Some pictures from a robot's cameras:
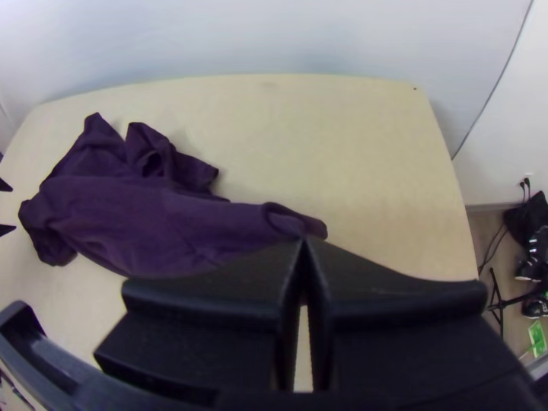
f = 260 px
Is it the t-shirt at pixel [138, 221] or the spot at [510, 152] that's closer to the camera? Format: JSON {"answer": "t-shirt at pixel [138, 221]"}
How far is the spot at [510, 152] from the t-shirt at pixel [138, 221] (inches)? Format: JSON {"answer_in": 44.3}
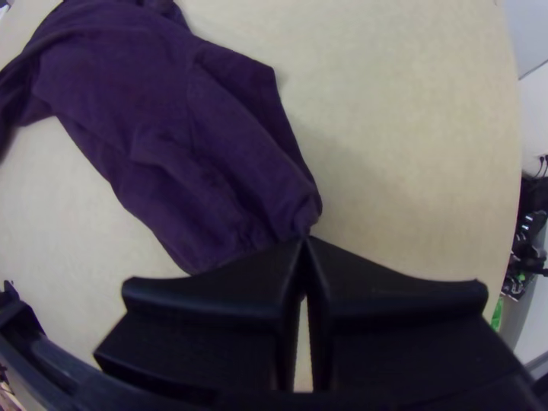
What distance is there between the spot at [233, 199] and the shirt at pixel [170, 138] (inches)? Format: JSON {"answer_in": 3.4}
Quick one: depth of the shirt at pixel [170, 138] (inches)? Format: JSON {"answer_in": 8.6}
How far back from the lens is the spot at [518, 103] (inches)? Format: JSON {"answer_in": 8.3}
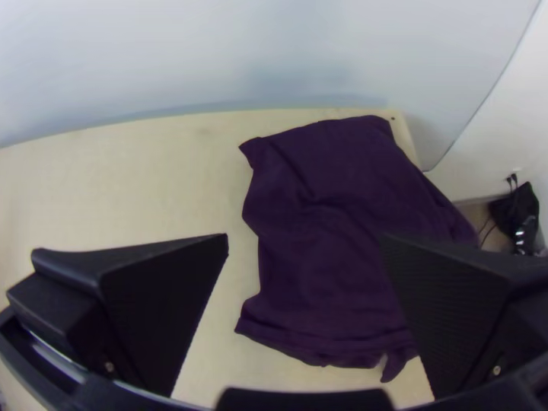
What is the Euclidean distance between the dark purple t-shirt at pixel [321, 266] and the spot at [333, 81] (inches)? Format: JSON {"answer_in": 12.6}
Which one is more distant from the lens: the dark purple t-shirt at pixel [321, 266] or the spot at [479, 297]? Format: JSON {"answer": "dark purple t-shirt at pixel [321, 266]"}
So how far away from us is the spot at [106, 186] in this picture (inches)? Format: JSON {"answer_in": 13.6}
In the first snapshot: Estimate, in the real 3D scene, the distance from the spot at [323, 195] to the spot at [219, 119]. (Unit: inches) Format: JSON {"answer_in": 8.8}
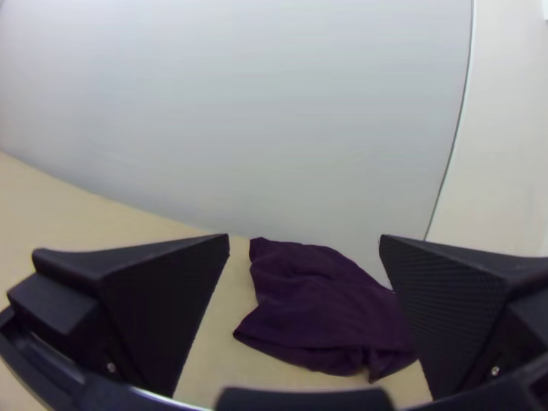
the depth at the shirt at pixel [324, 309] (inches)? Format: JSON {"answer_in": 12.4}
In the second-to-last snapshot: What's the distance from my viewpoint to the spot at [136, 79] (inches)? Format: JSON {"answer_in": 14.7}
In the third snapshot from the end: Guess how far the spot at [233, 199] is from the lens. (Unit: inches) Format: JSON {"answer_in": 7.8}
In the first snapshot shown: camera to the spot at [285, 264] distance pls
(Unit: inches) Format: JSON {"answer_in": 2.7}
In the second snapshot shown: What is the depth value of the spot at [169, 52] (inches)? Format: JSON {"answer_in": 8.7}
